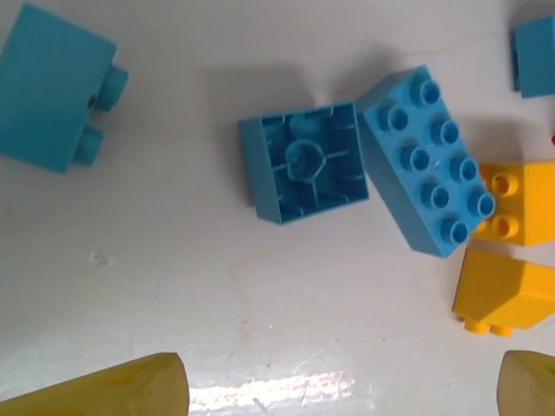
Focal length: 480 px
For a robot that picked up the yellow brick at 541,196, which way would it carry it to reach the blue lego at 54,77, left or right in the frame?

left

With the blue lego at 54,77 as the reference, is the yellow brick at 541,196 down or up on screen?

down

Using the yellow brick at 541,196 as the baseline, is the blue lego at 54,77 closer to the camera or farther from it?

closer

